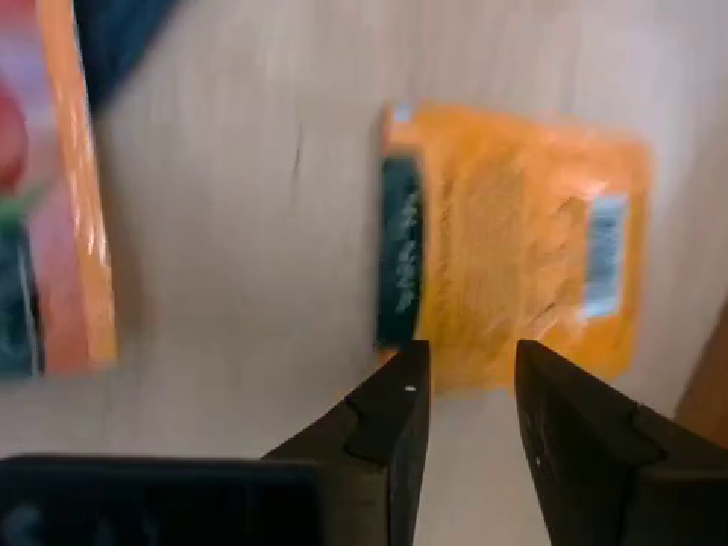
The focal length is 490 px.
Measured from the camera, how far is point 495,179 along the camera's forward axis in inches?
4.43

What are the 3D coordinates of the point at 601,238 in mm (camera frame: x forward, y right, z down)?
(122, 62, -9)

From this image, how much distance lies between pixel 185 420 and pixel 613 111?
12.7 cm

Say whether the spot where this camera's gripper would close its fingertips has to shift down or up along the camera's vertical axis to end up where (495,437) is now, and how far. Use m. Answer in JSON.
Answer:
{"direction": "down", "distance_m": 0.022}

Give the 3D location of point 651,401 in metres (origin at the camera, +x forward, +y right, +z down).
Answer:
(0.138, 0.086, 0.038)

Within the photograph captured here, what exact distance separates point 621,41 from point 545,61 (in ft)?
0.086

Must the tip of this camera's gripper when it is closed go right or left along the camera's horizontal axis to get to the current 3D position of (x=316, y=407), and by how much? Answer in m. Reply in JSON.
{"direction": "left", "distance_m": 0.032}

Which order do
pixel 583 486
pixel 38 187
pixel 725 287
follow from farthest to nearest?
pixel 725 287, pixel 38 187, pixel 583 486

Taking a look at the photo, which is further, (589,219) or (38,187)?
(589,219)

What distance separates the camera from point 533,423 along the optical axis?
83 mm

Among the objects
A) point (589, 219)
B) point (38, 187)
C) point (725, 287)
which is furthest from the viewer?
point (725, 287)

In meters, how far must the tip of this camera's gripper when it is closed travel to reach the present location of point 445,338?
0.007

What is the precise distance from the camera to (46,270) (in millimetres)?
85

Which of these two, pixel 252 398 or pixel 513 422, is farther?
pixel 513 422

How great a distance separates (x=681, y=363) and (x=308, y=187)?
0.124m

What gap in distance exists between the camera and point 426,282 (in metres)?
0.108

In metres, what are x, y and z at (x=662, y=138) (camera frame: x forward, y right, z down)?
(0.132, 0.085, -0.038)

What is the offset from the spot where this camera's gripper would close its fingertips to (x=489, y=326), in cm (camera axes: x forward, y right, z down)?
(0.6, 0.8, -0.7)

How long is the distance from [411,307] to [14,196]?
0.239 ft

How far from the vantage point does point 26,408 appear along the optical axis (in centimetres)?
9.1

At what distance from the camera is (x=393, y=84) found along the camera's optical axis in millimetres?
106

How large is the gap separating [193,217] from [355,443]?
0.056 meters

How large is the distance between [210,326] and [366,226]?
1.48 inches

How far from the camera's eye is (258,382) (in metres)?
0.103

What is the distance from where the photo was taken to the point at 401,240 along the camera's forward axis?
107mm

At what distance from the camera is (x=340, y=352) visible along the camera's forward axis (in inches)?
4.23

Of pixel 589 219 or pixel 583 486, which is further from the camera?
pixel 589 219
